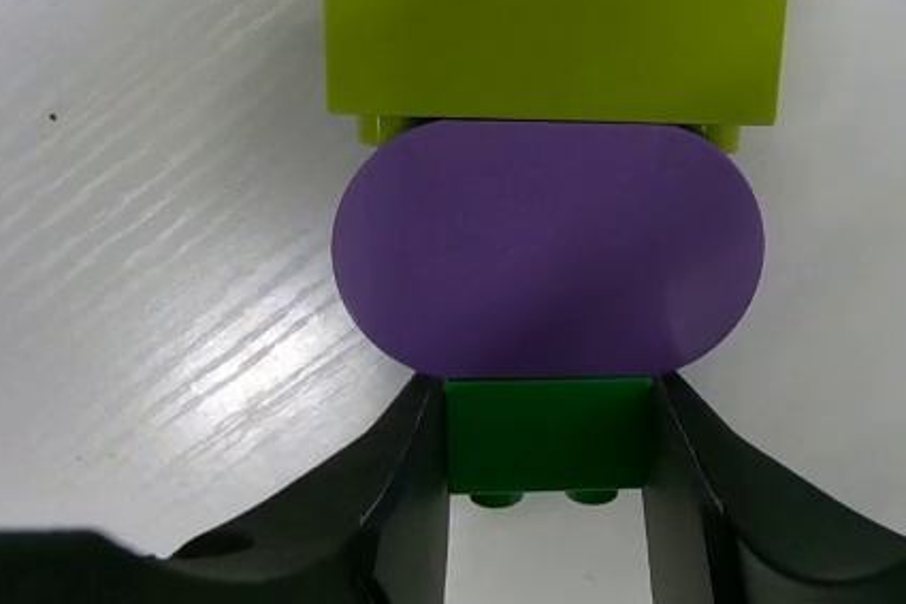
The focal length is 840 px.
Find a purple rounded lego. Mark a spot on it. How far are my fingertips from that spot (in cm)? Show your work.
Where the fingertips would meet: at (547, 395), depth ≈ 14.9 cm
Purple rounded lego: at (502, 250), depth ≈ 11.9 cm
Ahead = object depth - fingertip depth = 11.9 - 14.9 = -3.0 cm
Right of the fingertips ≈ -0.6 cm
Down from the fingertips ≈ -2.5 cm
Straight-line distance = √(ahead² + right² + down²) = √((-3.0)² + (-0.6)² + (-2.5)²) = 4.0 cm
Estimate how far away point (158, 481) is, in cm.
15.4
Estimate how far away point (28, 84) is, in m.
0.135
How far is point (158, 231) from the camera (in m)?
0.143
